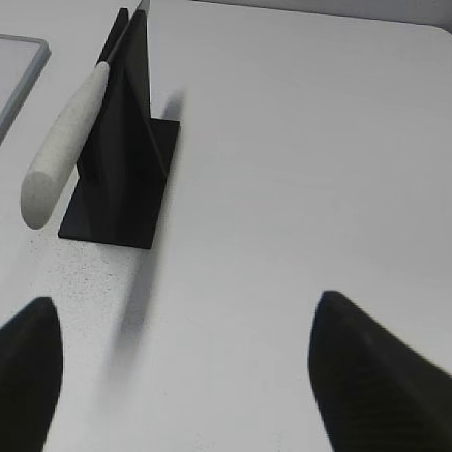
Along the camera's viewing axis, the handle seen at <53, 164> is 0.26 meters out.
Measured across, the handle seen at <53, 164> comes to 0.02 meters.
